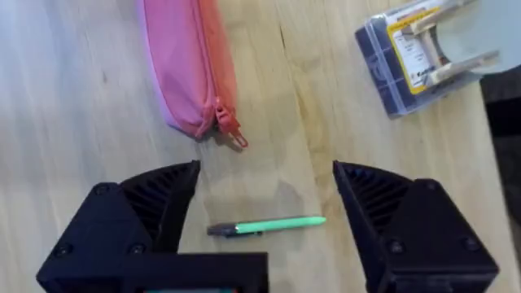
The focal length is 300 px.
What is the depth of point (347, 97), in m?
0.401
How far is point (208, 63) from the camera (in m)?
0.268
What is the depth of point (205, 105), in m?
0.266
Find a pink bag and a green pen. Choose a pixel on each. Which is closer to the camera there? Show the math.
Pink bag: at (192, 63), depth ≈ 26.6 cm
Green pen: at (242, 228), depth ≈ 33.9 cm
Compare the depths: 26.6 < 33.9
Answer: pink bag
